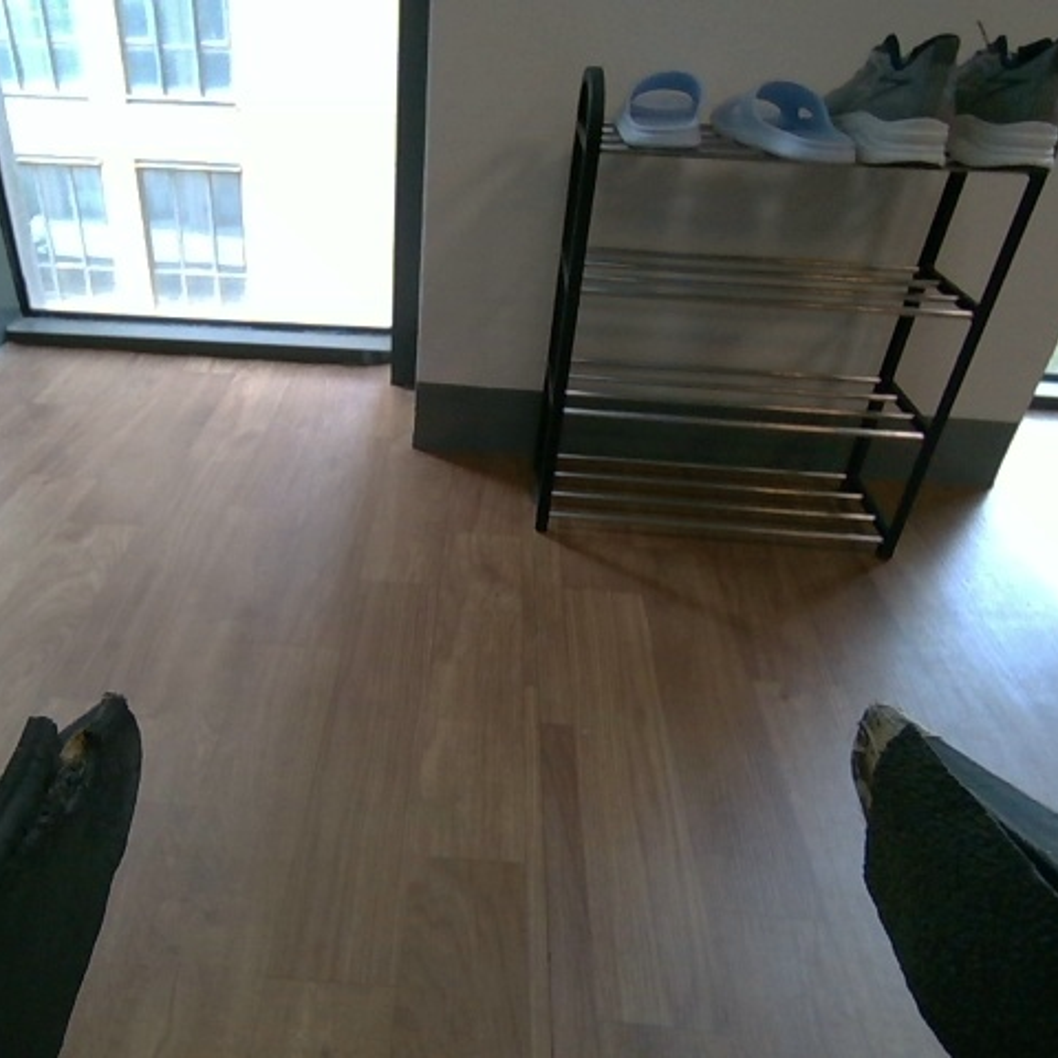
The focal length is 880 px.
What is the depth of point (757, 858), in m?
0.705
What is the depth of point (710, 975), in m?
0.624
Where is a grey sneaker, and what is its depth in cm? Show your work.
Position in the image: (887, 109)
Edges: (827, 95), (944, 99)
Span in the image = sqrt((944 - 827)^2 + (99 - 95)^2) = 117 px
Real span ≈ 11.9 cm
Distance from the camera = focal length * real span / span in the image = 880 * 11.9 / 117 = 89.5 cm
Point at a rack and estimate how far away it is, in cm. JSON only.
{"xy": [838, 413], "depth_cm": 120.5}
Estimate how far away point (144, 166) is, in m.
1.553
